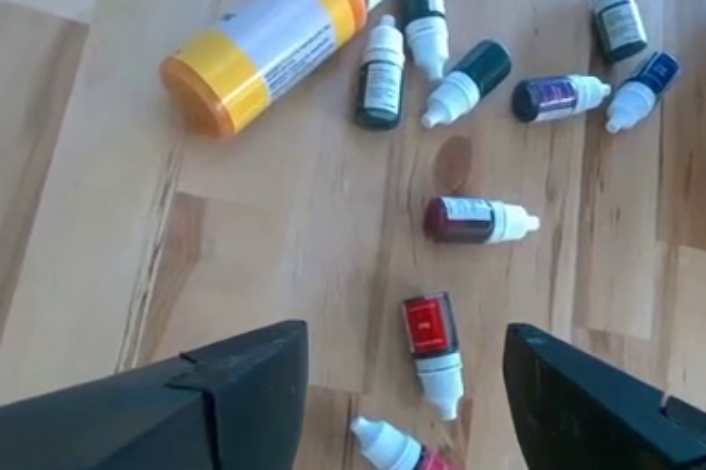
Query: An arrow in the image starts at the white cap @ (393,450) and ends at the bottle @ (270,40). Ignoring vertical movement, which way does it point, left or right?
[1] left [2] right
Result: 1
Query: Which sideways error, right or left from the camera's view, does the bottle @ (270,40) have when the gripper is the reference?
[1] left [2] right
Result: 1
